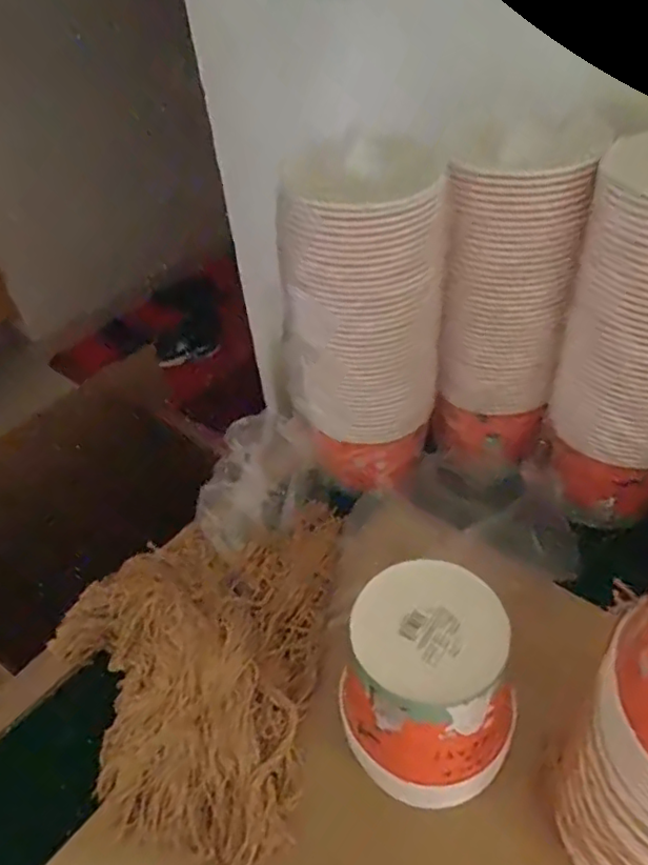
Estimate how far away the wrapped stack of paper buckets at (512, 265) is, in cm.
72.8
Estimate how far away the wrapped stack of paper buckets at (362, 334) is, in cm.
72.8
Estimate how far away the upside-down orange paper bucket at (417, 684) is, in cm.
55.4
